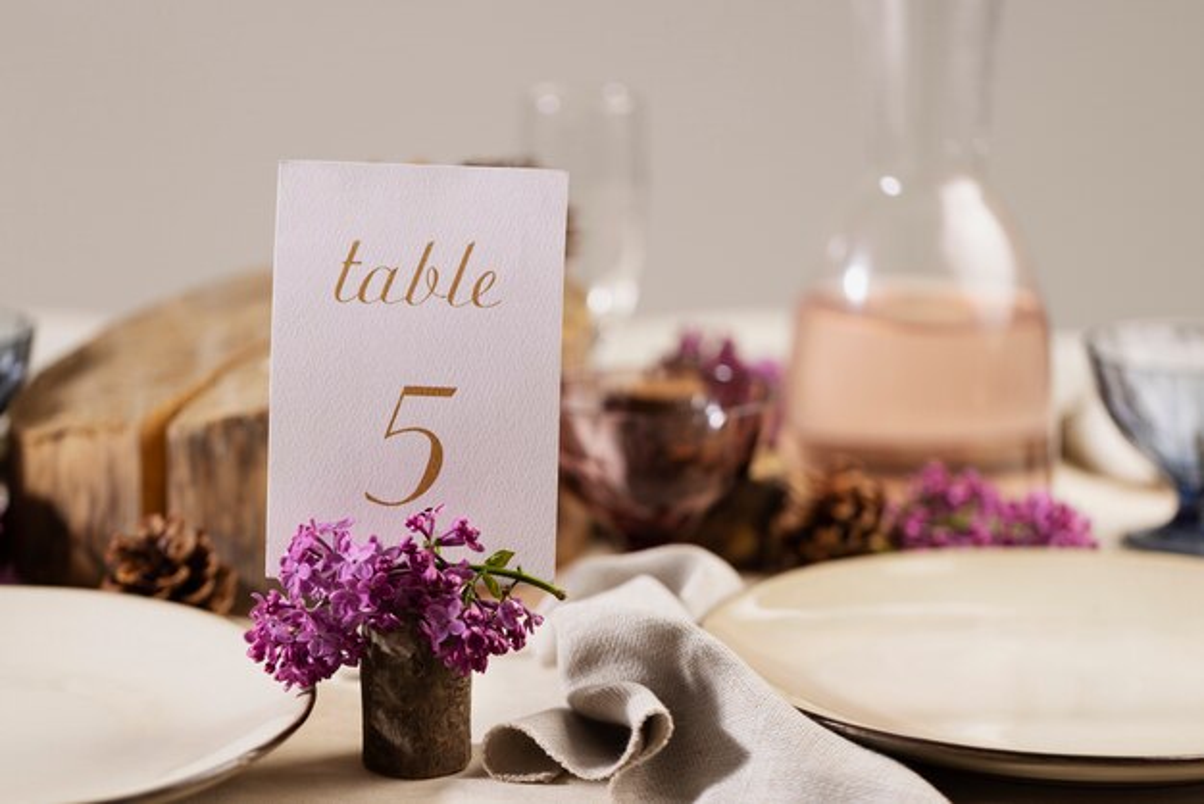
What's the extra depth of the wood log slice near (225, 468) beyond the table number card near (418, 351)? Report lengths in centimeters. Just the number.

23.7

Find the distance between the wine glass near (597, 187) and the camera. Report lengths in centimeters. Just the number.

152.0

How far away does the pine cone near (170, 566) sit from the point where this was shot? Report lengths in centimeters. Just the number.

114.3

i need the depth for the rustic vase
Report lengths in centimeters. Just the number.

96.9

